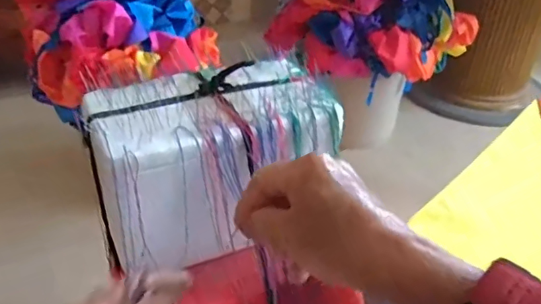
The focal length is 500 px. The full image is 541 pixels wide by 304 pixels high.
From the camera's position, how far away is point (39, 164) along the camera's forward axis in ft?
6.253

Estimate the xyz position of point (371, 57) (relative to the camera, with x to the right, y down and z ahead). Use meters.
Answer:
(0.270, -0.254, 1.339)

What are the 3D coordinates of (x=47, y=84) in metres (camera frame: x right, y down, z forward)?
(-0.471, -0.143, 1.058)

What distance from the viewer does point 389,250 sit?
25.3 centimetres

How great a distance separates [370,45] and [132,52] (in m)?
0.615

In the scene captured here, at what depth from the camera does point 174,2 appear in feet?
3.884

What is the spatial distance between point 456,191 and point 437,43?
0.828 meters

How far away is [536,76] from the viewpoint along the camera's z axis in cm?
194.1

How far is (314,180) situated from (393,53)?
1098 millimetres

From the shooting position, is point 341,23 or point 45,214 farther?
point 45,214

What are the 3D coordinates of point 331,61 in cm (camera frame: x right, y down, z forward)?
(16.8, -25.2, 138.7)

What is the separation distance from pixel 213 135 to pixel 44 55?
67.6 cm

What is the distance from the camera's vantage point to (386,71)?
1.366 m

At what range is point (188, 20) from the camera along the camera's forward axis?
4.030 ft

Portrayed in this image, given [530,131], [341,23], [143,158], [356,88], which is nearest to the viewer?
[143,158]

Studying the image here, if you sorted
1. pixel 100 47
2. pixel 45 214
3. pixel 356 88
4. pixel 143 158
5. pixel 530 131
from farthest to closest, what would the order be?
pixel 45 214, pixel 356 88, pixel 100 47, pixel 530 131, pixel 143 158

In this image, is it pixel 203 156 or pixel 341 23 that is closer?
pixel 203 156

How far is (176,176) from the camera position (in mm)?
524

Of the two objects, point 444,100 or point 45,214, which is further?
point 45,214

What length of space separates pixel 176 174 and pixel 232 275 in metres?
0.146

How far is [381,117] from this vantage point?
1589mm

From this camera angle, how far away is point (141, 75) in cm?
107.6

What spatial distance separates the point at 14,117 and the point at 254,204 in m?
1.790
